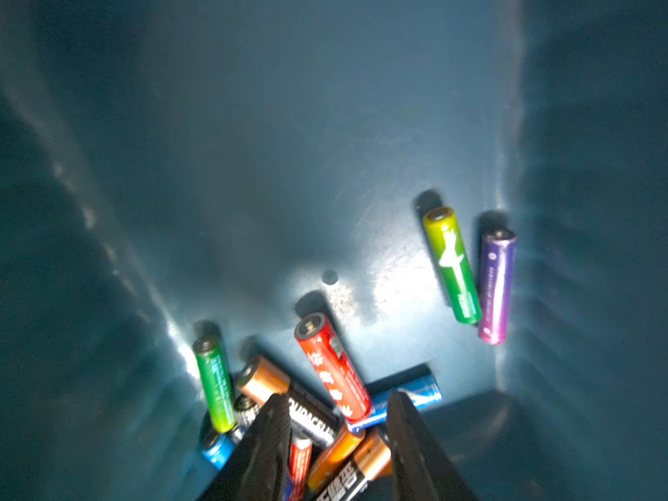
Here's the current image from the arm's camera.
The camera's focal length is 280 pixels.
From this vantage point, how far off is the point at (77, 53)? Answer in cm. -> roughly 7.7 cm
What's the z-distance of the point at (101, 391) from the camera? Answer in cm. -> roughly 8.6 cm
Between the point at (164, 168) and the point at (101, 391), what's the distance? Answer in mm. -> roughly 65 mm
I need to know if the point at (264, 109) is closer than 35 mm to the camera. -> no
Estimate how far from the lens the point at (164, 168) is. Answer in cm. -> roughly 9.0 cm
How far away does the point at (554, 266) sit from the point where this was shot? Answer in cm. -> roughly 9.4 cm
